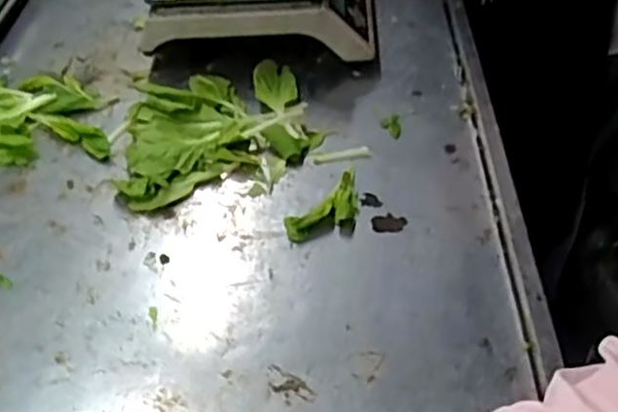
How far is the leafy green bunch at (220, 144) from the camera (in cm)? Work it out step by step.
Edges: (117, 181), (321, 143)
Physical size ~ 26.2 cm
Size in pixels = sqrt((321 - 117)**2 + (181 - 143)**2) = 208 px
Focal length ~ 670 px
Distance from the camera = focal length * physical size / size in pixels = 670 * 26.2 / 208 = 84.4 cm
